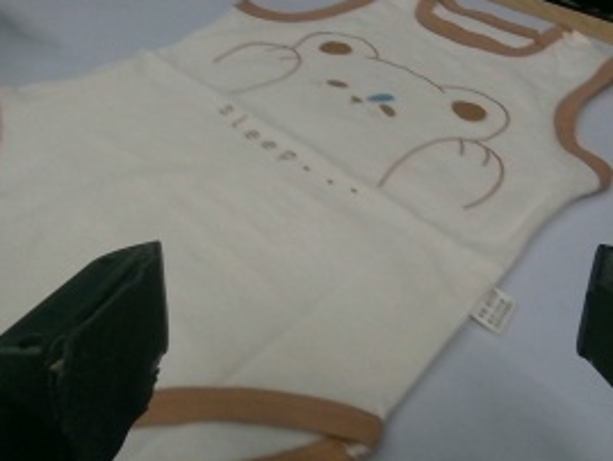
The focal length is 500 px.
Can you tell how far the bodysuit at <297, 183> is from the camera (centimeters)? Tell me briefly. Close to 24.6 centimeters.
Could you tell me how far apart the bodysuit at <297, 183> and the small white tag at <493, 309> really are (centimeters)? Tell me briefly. Somewhere around 10.9 centimeters.
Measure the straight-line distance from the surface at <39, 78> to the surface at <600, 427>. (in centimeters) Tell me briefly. Approximately 35.0 centimeters.
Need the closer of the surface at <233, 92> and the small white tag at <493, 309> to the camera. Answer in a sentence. The small white tag at <493, 309> is closer.
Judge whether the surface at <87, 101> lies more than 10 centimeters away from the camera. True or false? True.
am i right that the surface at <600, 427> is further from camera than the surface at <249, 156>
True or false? False.
